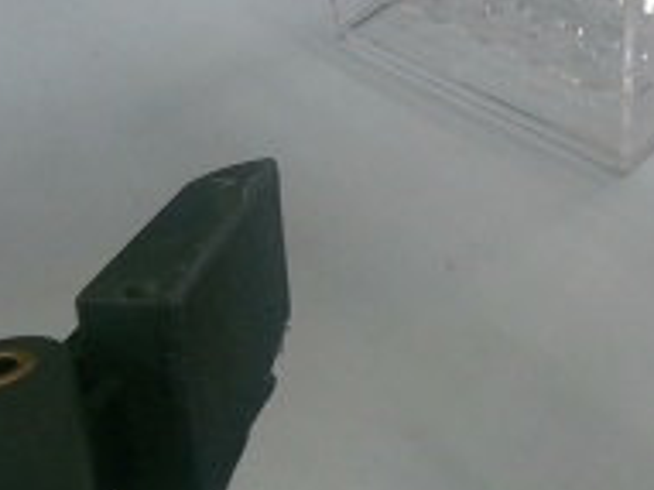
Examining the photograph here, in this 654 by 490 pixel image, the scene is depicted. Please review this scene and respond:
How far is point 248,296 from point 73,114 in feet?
0.890

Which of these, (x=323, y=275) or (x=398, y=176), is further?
(x=398, y=176)

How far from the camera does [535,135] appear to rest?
0.264 m

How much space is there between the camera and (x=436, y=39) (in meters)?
0.287

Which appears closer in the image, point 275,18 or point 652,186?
point 652,186

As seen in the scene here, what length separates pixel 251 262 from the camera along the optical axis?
0.298 feet

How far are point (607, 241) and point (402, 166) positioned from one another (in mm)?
80

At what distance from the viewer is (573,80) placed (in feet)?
0.765

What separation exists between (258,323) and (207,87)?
0.253 m

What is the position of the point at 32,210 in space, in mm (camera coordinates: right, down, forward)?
(-106, -13, 299)

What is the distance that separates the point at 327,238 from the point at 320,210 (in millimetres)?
13

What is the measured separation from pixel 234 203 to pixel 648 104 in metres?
0.199

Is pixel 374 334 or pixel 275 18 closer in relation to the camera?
pixel 374 334

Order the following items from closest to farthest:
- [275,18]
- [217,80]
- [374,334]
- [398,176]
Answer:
[374,334]
[398,176]
[217,80]
[275,18]

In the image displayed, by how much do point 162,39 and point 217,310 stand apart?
307 millimetres

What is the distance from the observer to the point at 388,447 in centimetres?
19.8

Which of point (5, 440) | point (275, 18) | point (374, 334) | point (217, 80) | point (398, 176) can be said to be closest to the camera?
point (5, 440)

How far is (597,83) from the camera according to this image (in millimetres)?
226

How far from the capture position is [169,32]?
14.47 inches

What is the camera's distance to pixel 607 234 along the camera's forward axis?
0.225 metres

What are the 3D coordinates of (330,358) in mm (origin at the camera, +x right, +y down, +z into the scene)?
(2, 33, 222)

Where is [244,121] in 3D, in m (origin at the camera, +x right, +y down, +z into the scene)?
(-0.031, -0.049, 0.307)

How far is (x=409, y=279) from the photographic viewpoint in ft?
0.767
